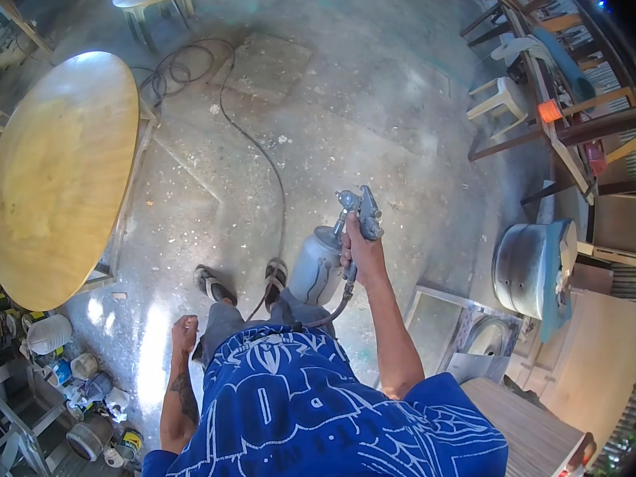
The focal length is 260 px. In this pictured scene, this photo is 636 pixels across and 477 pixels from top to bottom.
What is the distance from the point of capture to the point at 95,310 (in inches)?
39.71

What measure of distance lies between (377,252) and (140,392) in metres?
1.642

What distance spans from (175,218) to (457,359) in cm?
149.3

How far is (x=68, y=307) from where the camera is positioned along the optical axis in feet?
3.005

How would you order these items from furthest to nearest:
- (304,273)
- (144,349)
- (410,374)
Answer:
(144,349) > (304,273) > (410,374)

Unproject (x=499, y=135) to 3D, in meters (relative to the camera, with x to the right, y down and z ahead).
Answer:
(1.457, -0.820, 1.519)

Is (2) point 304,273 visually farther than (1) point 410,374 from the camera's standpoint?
Yes

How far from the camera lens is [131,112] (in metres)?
0.580

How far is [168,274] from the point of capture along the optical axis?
113.3 centimetres

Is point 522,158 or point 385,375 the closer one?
point 385,375

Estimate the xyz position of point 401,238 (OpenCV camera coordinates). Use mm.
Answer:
(475, -3, 1405)

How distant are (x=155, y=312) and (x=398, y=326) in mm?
1217

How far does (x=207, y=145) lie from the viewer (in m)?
1.160

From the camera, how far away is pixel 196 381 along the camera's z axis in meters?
0.426

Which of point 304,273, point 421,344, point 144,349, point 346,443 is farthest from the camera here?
point 421,344

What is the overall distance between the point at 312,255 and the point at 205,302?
89.7cm

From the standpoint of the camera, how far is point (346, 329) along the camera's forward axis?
4.312ft

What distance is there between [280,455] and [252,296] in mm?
1112

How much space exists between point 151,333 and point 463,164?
2129mm

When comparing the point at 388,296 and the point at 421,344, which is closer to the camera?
the point at 388,296

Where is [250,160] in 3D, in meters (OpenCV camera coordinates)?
(-0.335, -0.396, 1.216)

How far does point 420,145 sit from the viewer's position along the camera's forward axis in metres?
1.386

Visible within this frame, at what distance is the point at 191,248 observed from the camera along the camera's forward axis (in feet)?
3.816
